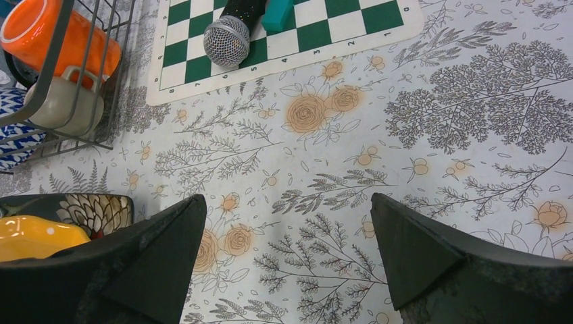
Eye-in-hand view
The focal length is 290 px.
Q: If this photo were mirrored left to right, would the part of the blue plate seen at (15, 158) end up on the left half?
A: No
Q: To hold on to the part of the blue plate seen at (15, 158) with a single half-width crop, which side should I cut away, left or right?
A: Right
